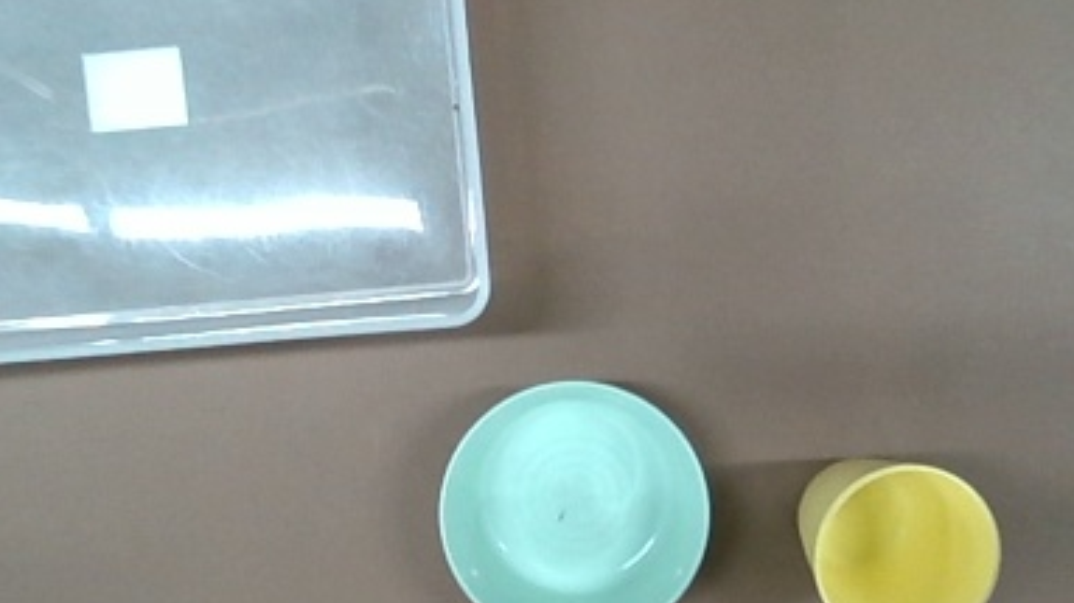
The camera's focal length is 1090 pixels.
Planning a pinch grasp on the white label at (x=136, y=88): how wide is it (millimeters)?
Roughly 44 mm.
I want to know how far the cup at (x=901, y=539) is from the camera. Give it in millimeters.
Close to 516 mm.
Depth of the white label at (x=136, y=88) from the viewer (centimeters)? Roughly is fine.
It's about 50 cm away.
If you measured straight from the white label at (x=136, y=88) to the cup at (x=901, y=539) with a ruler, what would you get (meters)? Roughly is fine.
approx 0.42 m
